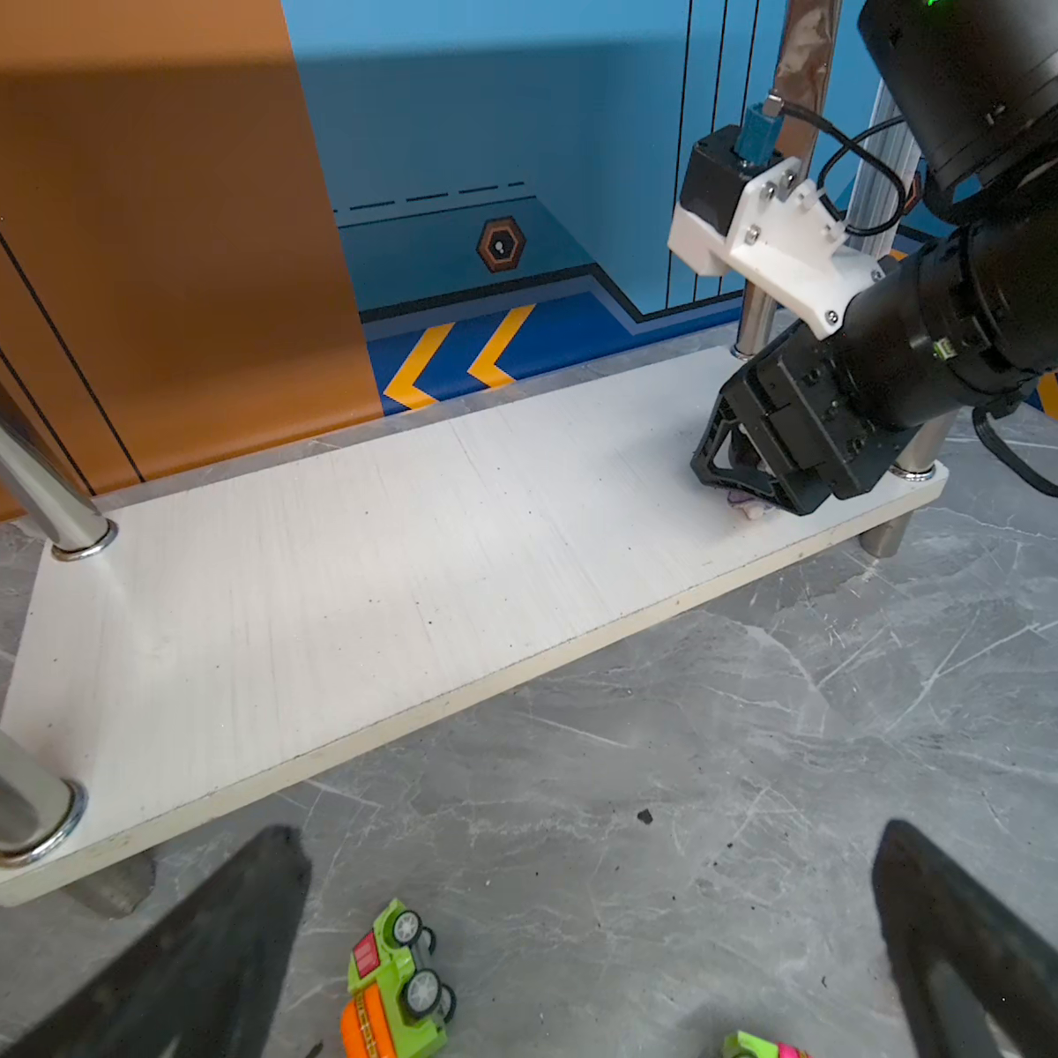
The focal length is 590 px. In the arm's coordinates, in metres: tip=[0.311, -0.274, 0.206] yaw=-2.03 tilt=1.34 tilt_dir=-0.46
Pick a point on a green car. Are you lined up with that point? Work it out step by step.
Green car: pixel (398, 1011)
Spot straight below the gripper: below the picture
Gap right in the picture: about -0.061 m
Gap up in the picture: about 0.018 m
Picture right, in the arm's axes = (cos(yaw), sin(yaw)) = (cos(-2.03), sin(-2.03)) = (-0.443, -0.896)
Picture up, in the arm's axes = (-sin(yaw), cos(yaw)) = (0.896, -0.443)
Move = gap right * picture right + gap up * picture up = -0.061 * (-0.443, -0.896) + 0.018 * (0.896, -0.443) = (0.043, 0.047) m
New position = tip + move = (0.311, -0.274) + (0.043, 0.047) = (0.354, -0.227) m
Length of the move = sqrt(0.043^2 + 0.047^2) = 0.064 m
Lined up (within 0.02 m)? 0.064 >= 0.02, so no
